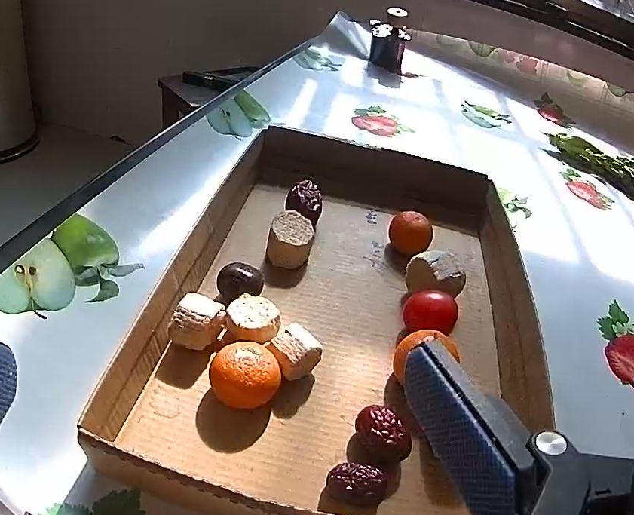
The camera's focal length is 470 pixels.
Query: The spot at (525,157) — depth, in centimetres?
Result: Roughly 49.9 cm from the viewpoint.
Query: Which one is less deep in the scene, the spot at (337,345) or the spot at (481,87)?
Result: Closer: the spot at (337,345)
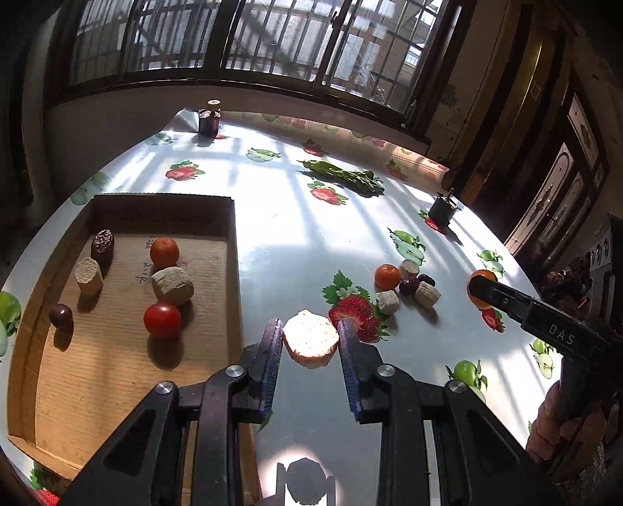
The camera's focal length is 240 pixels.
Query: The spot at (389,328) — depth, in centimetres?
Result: Roughly 23.6 cm from the viewpoint.
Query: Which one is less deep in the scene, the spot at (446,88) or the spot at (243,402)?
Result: Closer: the spot at (243,402)
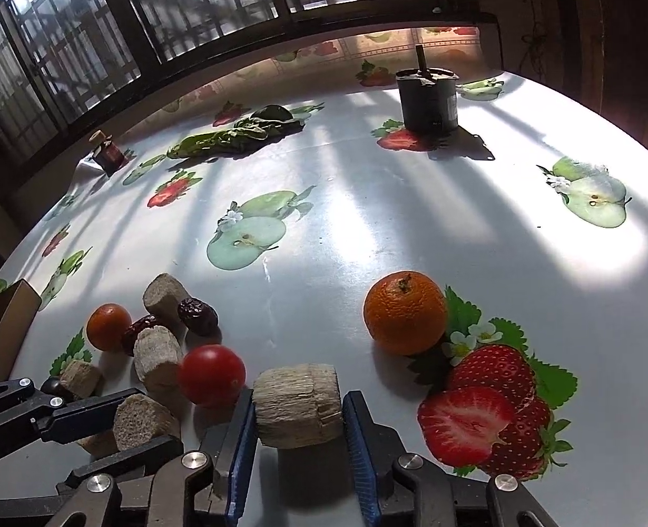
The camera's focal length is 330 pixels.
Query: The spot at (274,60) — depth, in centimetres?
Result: Roughly 48.2 cm from the viewpoint.
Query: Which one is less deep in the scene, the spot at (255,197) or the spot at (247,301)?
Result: Closer: the spot at (247,301)
